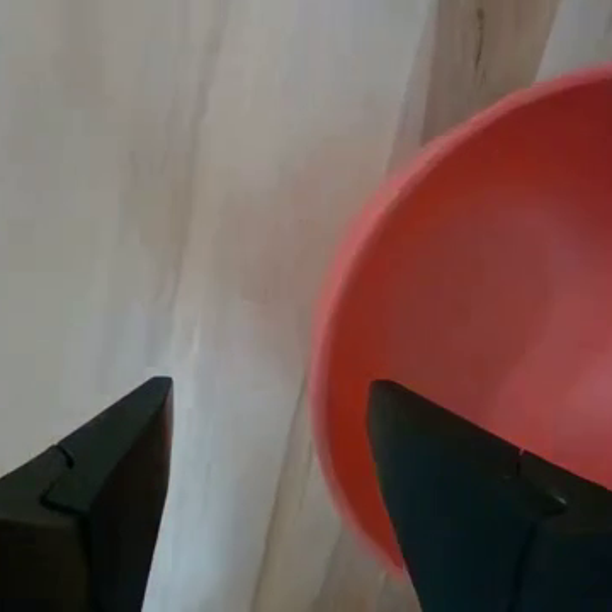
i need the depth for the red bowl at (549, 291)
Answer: 20 cm
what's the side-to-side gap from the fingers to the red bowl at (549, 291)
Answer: 11 cm right
